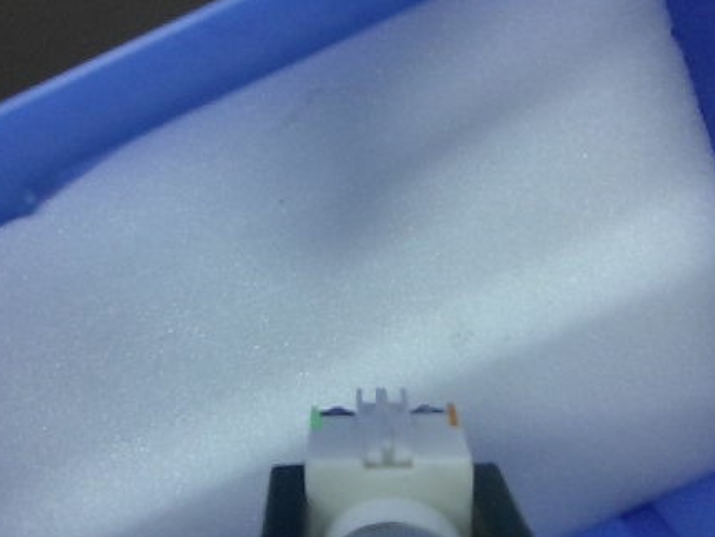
(1) What distance separates the spot at pixel (411,218) from the camera? I need it in inches. Just the number.
Solution: 9.6
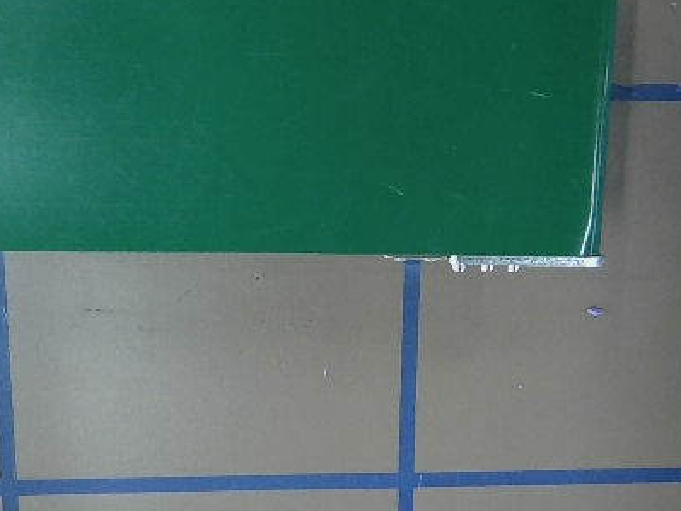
(2) What distance separates the spot at pixel (337,204) from the camera? I need it in inches. Just the number.
Solution: 15.6
